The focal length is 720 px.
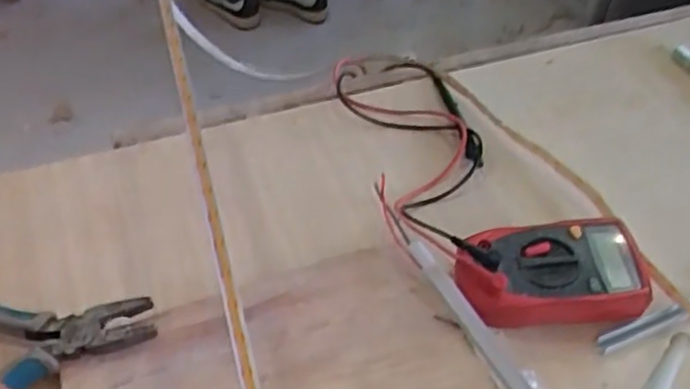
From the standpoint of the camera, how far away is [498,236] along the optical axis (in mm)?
511

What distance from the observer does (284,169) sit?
1.882 ft

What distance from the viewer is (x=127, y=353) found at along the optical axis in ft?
1.534

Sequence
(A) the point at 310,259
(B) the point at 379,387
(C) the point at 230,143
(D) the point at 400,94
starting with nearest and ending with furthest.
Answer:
(B) the point at 379,387 < (A) the point at 310,259 < (C) the point at 230,143 < (D) the point at 400,94

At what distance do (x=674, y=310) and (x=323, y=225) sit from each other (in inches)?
10.01

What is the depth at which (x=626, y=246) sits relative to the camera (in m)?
0.502

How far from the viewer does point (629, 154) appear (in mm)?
591

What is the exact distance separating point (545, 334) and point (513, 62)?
0.944ft

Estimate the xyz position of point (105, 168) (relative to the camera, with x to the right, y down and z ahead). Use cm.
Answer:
(-18.8, -2.1, 56.8)

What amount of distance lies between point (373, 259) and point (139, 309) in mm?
165

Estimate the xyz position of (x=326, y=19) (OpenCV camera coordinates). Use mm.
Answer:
(-49, -455, 1878)

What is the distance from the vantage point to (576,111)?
62.1 centimetres

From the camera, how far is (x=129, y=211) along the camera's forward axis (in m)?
0.548

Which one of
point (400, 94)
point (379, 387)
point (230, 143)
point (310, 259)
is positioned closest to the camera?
point (379, 387)

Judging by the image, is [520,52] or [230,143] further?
[520,52]

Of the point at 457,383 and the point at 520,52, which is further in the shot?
the point at 520,52

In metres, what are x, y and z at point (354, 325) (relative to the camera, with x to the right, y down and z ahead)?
(0.007, 0.088, 0.488)

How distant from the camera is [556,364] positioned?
18.91 inches

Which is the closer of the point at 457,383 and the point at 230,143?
the point at 457,383

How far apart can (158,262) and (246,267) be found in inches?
2.72

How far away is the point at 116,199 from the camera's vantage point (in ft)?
1.811

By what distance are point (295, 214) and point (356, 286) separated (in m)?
0.077

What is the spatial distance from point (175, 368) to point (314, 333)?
0.092 m
